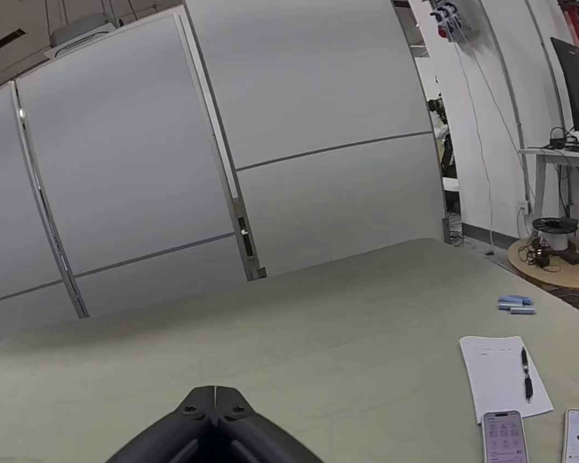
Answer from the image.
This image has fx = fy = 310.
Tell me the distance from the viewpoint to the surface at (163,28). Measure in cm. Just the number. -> 130.2
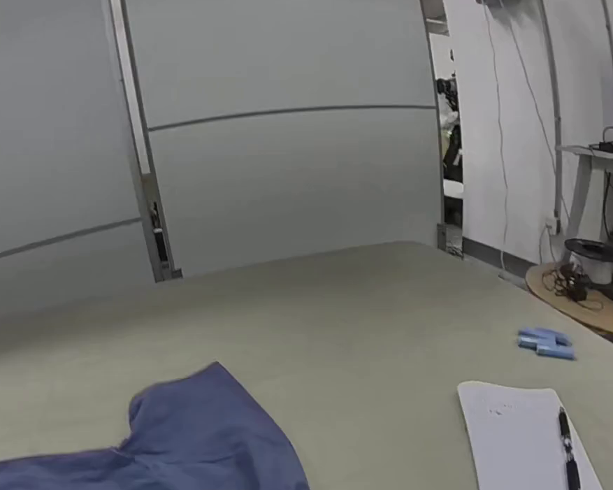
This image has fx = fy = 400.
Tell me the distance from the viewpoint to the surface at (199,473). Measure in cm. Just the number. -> 34.8
